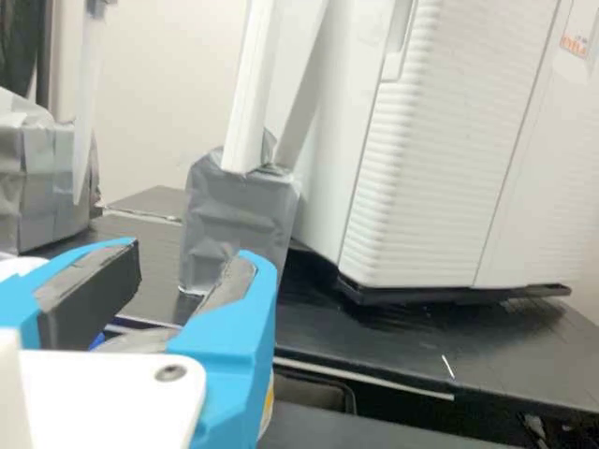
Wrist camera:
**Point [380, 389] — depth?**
Depth: 29.2 cm.

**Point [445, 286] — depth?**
Depth: 37.3 cm.

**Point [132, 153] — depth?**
Depth: 80.0 cm.

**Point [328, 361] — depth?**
Depth: 29.6 cm.

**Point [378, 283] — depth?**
Depth: 33.4 cm.

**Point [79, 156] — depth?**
Depth: 40.8 cm.

